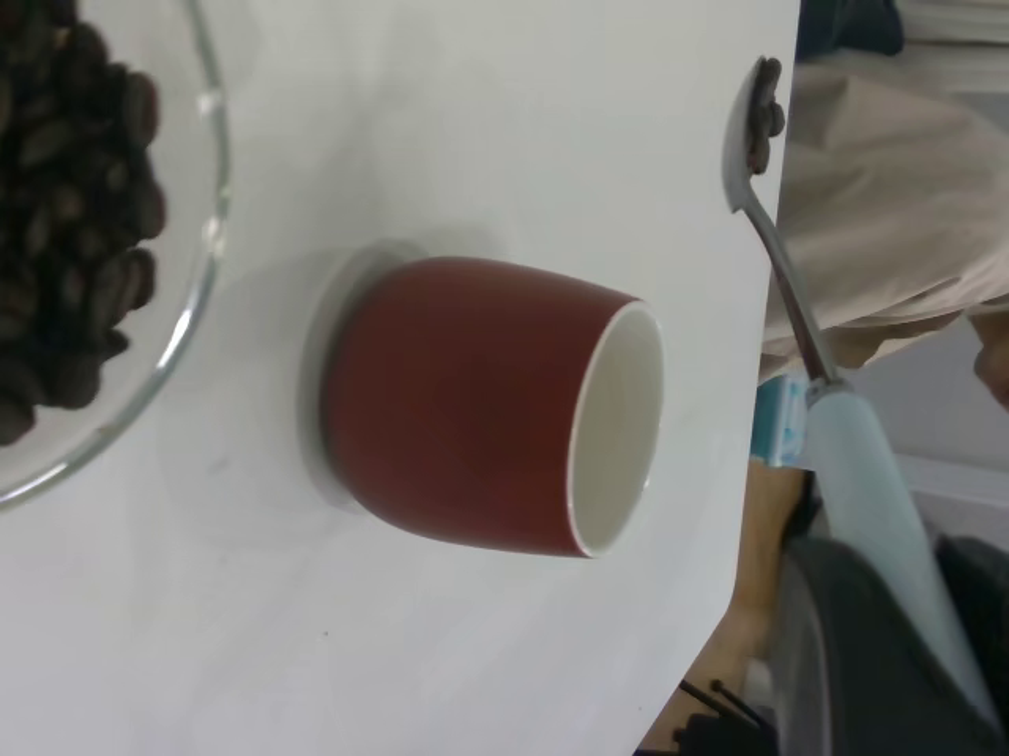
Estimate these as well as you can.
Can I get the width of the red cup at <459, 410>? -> 0.116 m.
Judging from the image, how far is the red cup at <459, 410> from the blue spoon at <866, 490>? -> 0.169 m.
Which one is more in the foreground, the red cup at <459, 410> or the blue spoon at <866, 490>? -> The blue spoon.
